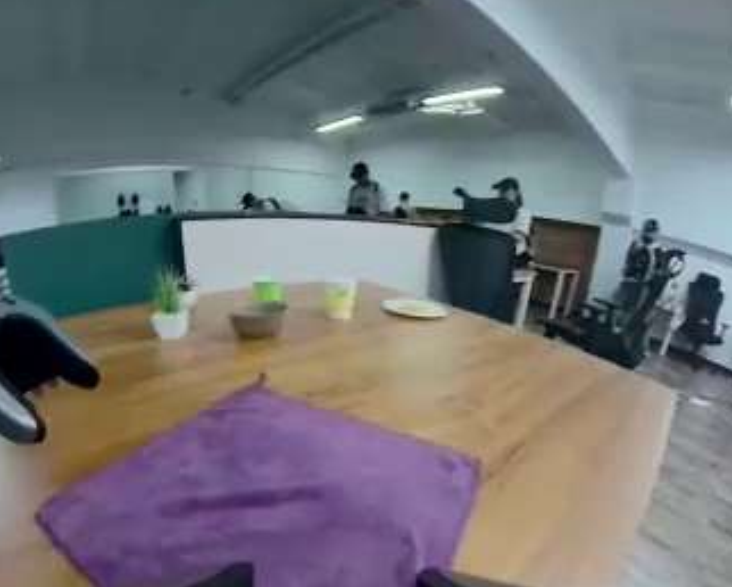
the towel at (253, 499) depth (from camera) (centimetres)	22.4
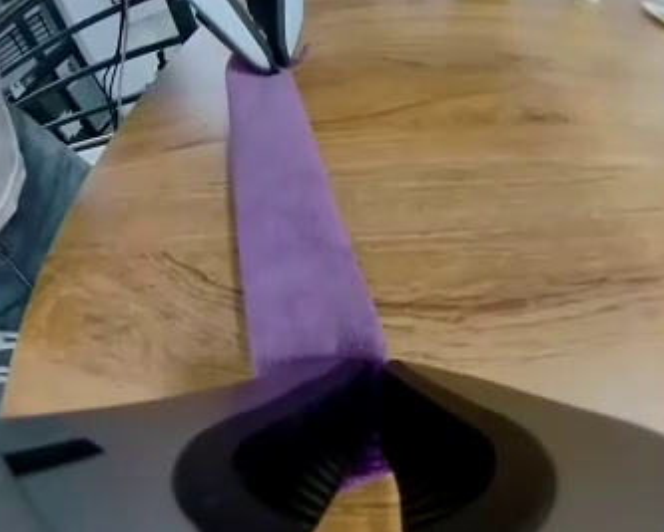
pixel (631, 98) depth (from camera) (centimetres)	16.0
